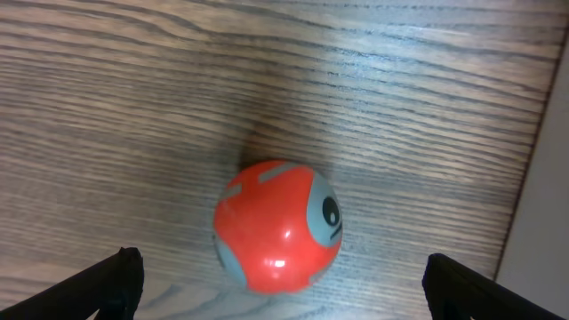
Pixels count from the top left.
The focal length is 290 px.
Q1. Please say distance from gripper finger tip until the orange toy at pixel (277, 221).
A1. 1.6 centimetres

